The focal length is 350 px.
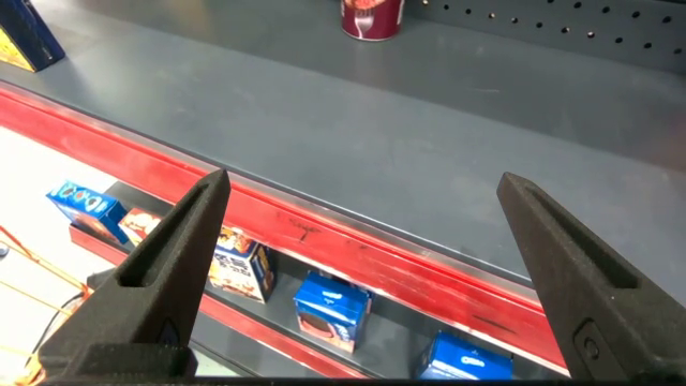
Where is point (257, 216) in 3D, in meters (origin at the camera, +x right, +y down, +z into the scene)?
(-0.070, 0.018, 0.289)

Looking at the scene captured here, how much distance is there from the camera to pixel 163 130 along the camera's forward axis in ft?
0.97

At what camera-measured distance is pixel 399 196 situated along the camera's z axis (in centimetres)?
25.6

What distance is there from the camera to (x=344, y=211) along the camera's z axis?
24.7 cm

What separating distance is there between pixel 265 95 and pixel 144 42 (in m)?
0.18

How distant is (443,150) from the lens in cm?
28.3

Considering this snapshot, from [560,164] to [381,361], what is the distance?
400 millimetres

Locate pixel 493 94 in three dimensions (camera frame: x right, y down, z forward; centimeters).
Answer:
(14.2, -9.4, 32.6)

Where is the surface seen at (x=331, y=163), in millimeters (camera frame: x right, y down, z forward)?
(-9, -24, 275)

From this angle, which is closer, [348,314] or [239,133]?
[239,133]

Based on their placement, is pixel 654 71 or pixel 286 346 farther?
pixel 286 346

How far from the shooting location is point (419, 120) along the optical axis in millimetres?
305

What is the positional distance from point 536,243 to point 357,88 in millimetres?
263

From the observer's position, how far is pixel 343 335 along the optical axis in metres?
0.52

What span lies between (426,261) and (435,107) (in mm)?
148

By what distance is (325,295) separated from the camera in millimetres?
502

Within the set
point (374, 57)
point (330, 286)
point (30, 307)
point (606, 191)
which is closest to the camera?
point (606, 191)

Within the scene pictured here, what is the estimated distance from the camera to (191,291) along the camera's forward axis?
0.09m

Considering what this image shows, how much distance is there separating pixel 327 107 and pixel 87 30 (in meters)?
0.32

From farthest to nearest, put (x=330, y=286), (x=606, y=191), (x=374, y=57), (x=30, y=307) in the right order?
(x=30, y=307)
(x=330, y=286)
(x=374, y=57)
(x=606, y=191)

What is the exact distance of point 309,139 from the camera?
29.0 cm

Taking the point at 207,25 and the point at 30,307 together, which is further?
the point at 30,307

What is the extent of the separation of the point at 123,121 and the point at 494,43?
382mm
